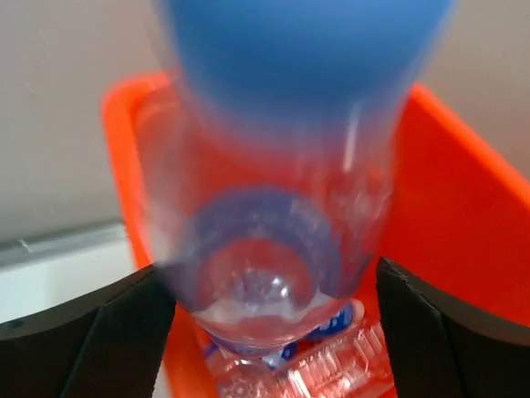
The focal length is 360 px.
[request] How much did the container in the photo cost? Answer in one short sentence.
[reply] I can't tell its price from the photo.
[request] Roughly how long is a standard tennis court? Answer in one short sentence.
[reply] A standard tennis court is about 23.8 metres long.
[request] Along the approach axis only, how far from the fingertips to the bin at (474, 183) in meters?
[reply] Around 0.151 meters
[request] how far is the bin at (474, 183) off the gripper centerline, left or right in meters?
[reply] 0.170 meters to the right
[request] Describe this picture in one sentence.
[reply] A blurry, clear object with a blue upper part is held close to the camera between two black gripper fingers, above an orange-red bin with clear plastic bottles in it.
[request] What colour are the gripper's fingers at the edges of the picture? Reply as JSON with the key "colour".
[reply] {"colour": "black"}
